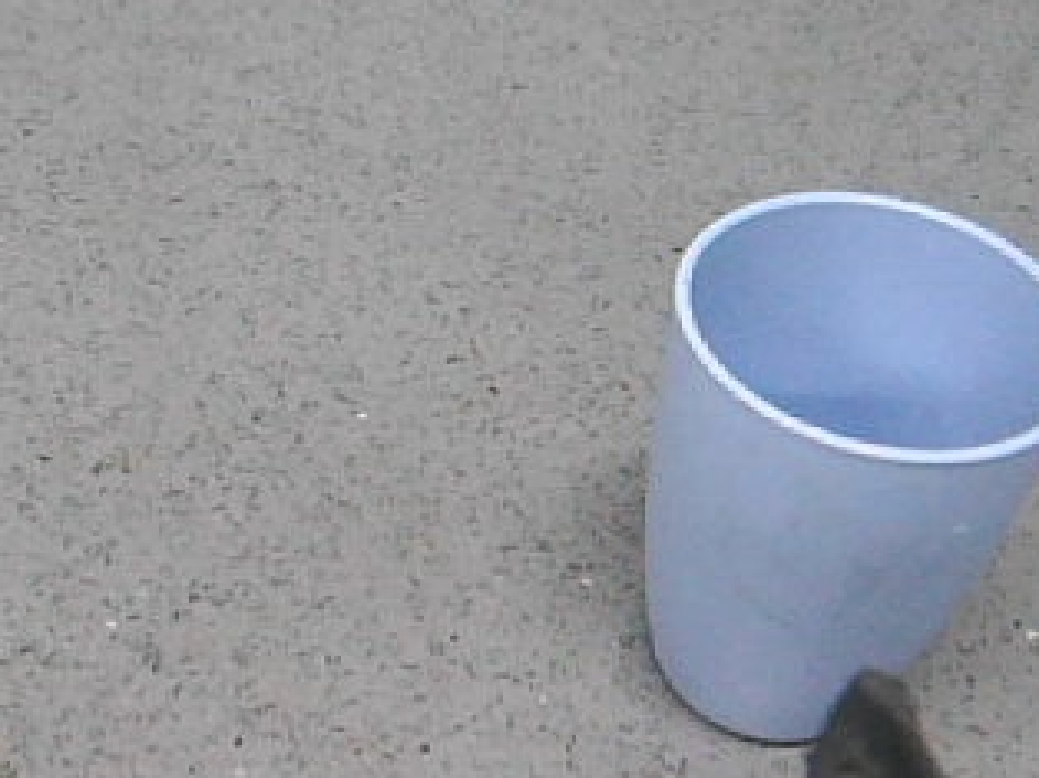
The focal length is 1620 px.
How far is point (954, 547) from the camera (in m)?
0.305
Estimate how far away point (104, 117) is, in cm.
52.1
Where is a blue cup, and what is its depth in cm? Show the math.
Pixel: (881, 369)
Endpoints: (673, 686), (951, 216)
Size in the image = √((951 − 673)² + (686 − 216)²) = 546 px
Physical size ≈ 11.8 cm
Distance = focal length × physical size / size in the image = 1620 × 11.8 / 546 = 35.0 cm
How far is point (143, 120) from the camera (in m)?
0.521
